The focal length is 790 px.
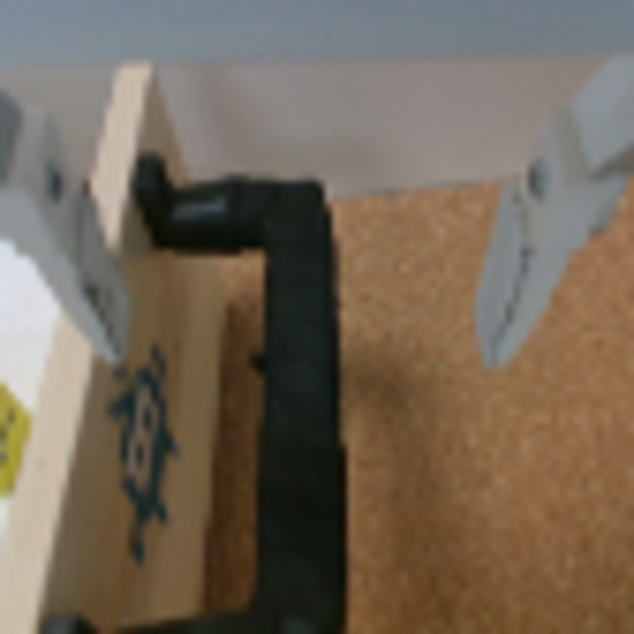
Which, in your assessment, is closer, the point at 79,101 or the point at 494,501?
the point at 494,501

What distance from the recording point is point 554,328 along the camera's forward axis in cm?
46.3

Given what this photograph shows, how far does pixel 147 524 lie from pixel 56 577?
81 mm

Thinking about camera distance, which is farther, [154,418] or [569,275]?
[569,275]

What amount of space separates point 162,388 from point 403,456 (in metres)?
0.148

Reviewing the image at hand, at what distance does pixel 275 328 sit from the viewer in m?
0.287

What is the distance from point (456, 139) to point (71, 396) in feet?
1.106

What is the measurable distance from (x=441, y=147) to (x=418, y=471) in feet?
0.715

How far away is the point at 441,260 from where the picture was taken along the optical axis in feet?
1.664

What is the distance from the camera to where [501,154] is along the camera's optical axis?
0.523 meters

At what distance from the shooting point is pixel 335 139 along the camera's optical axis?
0.512 metres

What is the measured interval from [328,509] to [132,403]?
94 millimetres

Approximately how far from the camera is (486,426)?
16.93 inches

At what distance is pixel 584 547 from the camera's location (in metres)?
0.384

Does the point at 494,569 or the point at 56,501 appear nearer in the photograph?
the point at 56,501

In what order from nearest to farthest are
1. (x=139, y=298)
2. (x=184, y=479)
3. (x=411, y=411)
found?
(x=139, y=298) → (x=184, y=479) → (x=411, y=411)

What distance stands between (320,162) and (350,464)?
0.209 metres

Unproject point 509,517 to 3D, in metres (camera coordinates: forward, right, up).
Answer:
(0.398, 0.092, -0.099)

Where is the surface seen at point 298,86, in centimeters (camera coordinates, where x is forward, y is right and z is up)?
(48.3, -1.6, 14.1)

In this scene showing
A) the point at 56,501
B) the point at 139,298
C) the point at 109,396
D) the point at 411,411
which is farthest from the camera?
the point at 411,411

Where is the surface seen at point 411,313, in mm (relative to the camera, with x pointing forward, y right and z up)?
(484, 53, 3)

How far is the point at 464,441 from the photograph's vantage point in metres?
0.426

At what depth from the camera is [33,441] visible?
245mm
